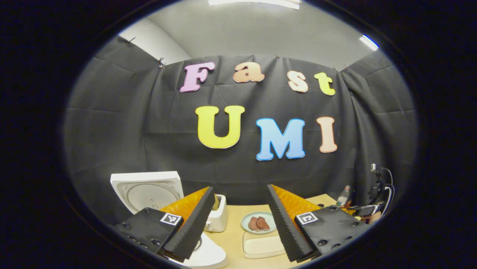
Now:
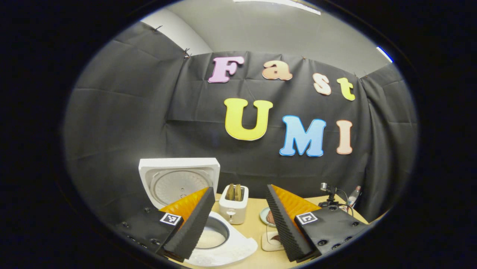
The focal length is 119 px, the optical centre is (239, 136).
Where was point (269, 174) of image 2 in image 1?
[248, 180]
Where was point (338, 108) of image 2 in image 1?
[317, 105]
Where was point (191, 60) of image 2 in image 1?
[164, 70]
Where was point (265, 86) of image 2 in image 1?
[237, 90]
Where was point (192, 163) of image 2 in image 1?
[154, 177]
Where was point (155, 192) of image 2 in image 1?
[131, 203]
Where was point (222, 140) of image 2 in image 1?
[198, 150]
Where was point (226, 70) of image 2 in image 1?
[197, 77]
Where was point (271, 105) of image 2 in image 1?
[243, 109]
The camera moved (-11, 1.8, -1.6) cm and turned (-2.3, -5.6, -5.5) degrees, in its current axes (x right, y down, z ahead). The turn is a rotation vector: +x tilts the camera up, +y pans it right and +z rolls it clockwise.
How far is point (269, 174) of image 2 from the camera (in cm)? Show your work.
Same point in image 1: (248, 180)
Lens distortion: too large to triangulate
Estimated depth ≈ 83.6 cm
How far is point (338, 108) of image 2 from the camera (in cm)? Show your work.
Same point in image 1: (317, 105)
Lens distortion: too large to triangulate
Estimated depth ≈ 74.7 cm
